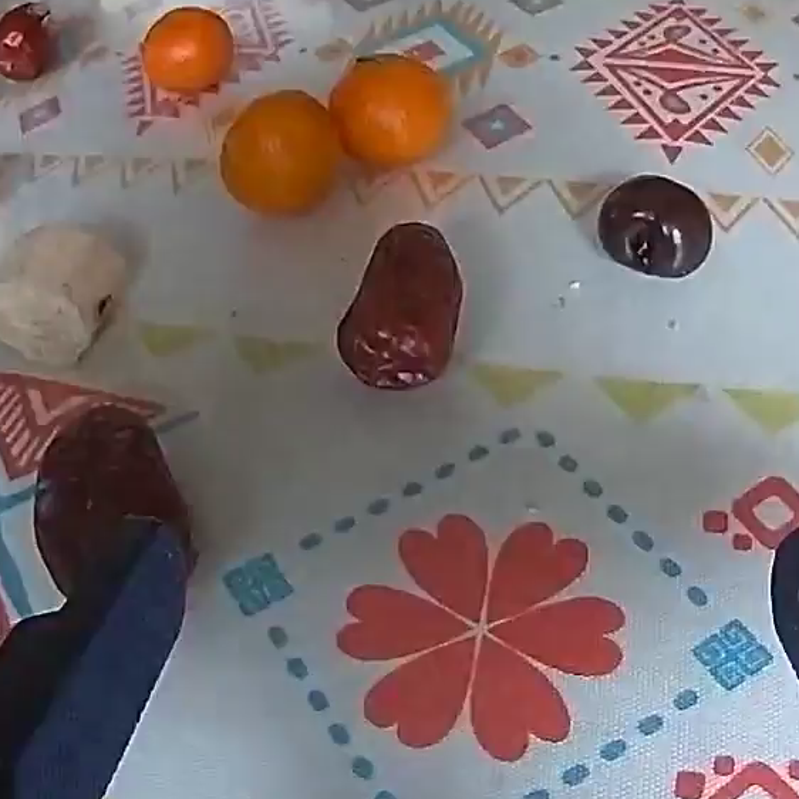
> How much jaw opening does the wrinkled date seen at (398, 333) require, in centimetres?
around 2.4 cm
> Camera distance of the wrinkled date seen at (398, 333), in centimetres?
around 19.2 cm
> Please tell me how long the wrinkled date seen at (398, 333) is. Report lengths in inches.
around 1.6 in
